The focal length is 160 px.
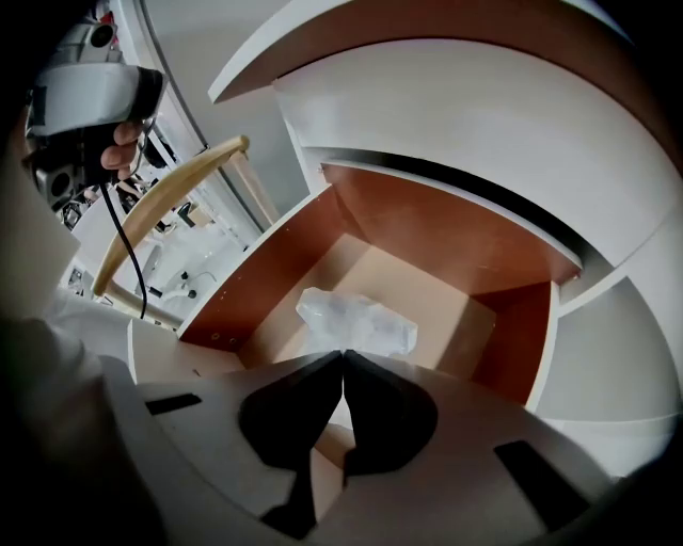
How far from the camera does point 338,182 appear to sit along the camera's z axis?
194mm

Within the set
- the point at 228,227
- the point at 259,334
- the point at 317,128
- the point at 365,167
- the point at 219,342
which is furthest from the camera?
the point at 228,227

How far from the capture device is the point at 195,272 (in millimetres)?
1035

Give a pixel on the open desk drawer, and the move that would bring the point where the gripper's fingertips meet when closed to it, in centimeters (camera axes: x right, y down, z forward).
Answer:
(427, 229), offset (9.8, -9.8, 5.5)

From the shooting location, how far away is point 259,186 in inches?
10.90

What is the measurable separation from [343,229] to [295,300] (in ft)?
0.47

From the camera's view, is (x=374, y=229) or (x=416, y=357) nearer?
(x=416, y=357)

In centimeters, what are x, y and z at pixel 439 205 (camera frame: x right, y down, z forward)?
(8.8, -6.1, 12.9)

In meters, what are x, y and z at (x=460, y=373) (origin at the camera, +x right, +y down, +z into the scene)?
(0.139, 0.122, 0.148)

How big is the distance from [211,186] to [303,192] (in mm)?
390

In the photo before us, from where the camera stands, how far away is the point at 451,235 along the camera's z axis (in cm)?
14.3

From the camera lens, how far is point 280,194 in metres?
0.59

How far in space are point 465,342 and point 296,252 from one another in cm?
25.3

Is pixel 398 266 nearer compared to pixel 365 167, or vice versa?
pixel 365 167

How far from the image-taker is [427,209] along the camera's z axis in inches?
5.58

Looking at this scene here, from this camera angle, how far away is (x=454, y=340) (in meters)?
0.17

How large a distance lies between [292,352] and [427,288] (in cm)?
20.4

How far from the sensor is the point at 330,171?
0.611 feet
